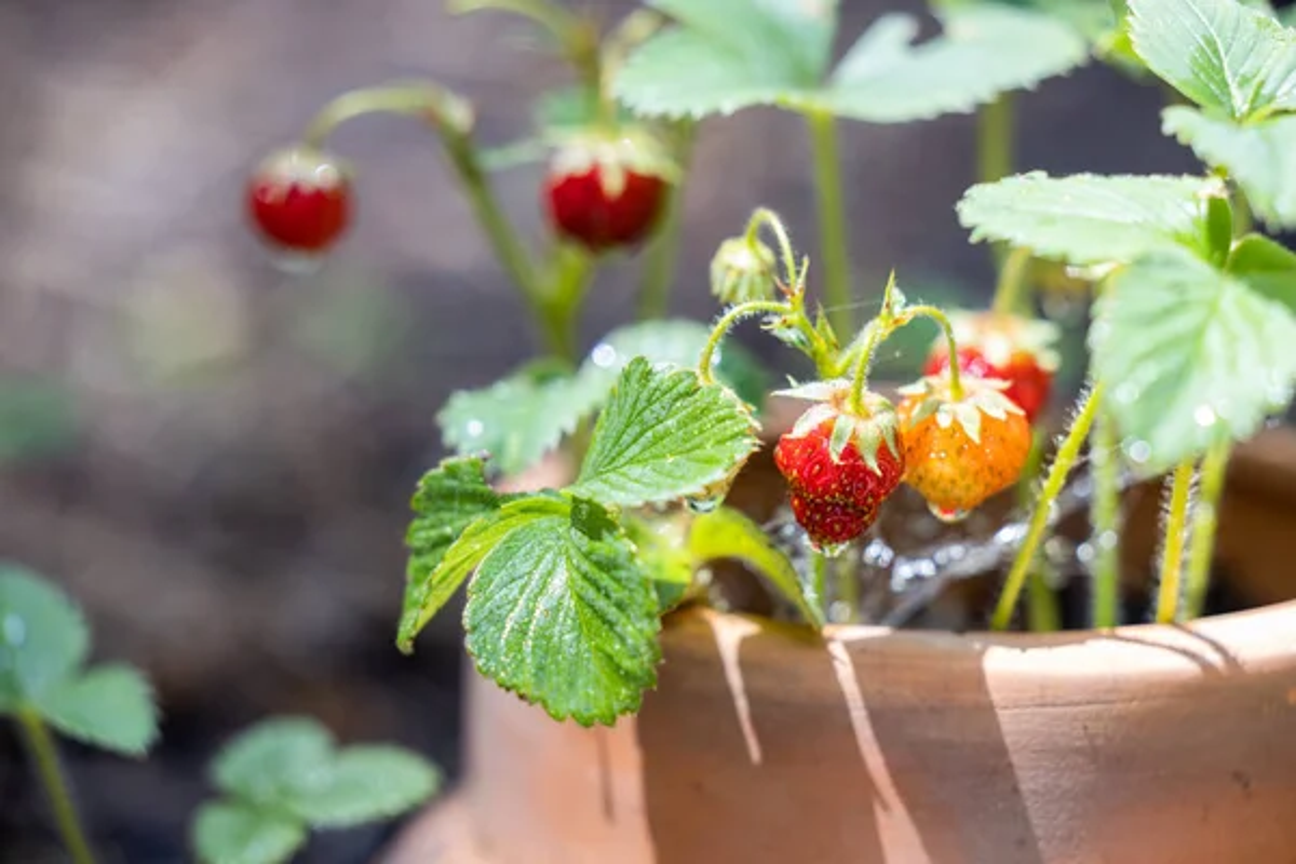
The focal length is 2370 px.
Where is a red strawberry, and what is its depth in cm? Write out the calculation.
Location: (839, 463)
Edge pixels: (830, 545), (847, 383)
Size in pixels = sqrt((847 - 830)^2 + (545 - 383)^2) = 163 px
Actual size ≈ 2.3 cm
Depth = focal length * actual size / size in pixels = 2370 * 2.3 / 163 = 33.4 cm
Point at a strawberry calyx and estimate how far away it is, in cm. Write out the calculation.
Location: (847, 420)
Edge pixels: (776, 392), (899, 443)
Size in pixels = sqrt((899 - 776)^2 + (443 - 392)^2) = 133 px
Actual size ≈ 1.9 cm
Depth = focal length * actual size / size in pixels = 2370 * 1.9 / 133 = 33.9 cm
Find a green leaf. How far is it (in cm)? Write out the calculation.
Location: (1091, 214)
Edge pixels: (960, 214), (1204, 214)
Size in pixels = 1204 - 960 = 244 px
Actual size ≈ 3.3 cm
Depth = focal length * actual size / size in pixels = 2370 * 3.3 / 244 = 32.1 cm
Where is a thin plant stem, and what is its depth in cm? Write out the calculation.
Location: (1046, 508)
Edge pixels: (994, 629), (1098, 383)
Size in pixels = sqrt((1098 - 994)^2 + (629 - 383)^2) = 267 px
Actual size ≈ 4.0 cm
Depth = focal length * actual size / size in pixels = 2370 * 4.0 / 267 = 35.5 cm
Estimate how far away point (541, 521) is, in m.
0.343
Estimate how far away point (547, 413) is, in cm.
41.7
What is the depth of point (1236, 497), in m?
0.467
